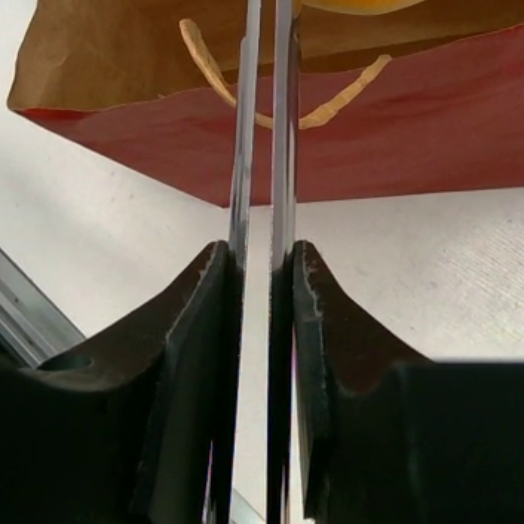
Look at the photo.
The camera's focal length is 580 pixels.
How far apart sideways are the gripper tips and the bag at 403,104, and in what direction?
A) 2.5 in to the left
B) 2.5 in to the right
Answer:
B) 2.5 in to the right
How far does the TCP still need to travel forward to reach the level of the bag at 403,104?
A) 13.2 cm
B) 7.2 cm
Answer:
A) 13.2 cm
